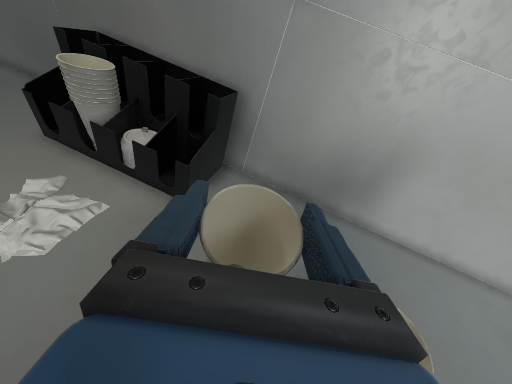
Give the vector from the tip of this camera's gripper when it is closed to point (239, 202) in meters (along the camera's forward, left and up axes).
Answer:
(0.026, 0.016, 0.002)

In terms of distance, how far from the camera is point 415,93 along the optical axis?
1.219 ft

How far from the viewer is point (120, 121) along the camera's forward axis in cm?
43.0

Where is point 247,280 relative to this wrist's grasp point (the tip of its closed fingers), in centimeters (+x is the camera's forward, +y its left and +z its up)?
(-9.2, 0.2, -1.7)

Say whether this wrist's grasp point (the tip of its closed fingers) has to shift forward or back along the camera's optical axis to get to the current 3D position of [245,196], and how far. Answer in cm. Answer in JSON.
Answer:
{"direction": "forward", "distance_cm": 2.4}

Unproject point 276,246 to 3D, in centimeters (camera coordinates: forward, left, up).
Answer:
(18.1, -2.0, -5.4)

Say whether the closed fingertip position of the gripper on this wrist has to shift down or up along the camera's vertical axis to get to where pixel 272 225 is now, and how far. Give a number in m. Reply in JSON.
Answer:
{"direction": "down", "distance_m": 0.021}

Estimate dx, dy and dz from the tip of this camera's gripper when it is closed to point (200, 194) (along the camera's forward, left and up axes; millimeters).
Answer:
(-30, 37, 11)

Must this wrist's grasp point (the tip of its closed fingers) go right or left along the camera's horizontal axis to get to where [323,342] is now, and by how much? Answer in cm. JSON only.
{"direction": "right", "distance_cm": 1.9}

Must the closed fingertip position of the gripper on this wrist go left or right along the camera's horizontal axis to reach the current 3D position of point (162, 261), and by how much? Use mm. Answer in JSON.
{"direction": "left", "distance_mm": 30}

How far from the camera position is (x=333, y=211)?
592 mm

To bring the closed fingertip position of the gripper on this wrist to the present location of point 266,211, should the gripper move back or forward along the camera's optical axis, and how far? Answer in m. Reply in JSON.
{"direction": "forward", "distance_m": 0.030}

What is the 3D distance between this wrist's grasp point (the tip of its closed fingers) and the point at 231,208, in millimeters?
35

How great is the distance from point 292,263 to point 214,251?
10.1 cm

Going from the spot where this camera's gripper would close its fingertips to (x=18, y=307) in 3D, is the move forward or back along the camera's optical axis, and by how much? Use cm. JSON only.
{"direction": "forward", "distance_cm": 9.2}

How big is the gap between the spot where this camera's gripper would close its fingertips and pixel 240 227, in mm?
58

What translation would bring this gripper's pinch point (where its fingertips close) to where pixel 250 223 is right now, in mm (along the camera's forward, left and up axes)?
(46, 5, -22)

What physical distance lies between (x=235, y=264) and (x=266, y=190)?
125 millimetres

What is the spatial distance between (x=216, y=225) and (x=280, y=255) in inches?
2.58

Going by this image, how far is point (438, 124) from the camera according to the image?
1.272 feet
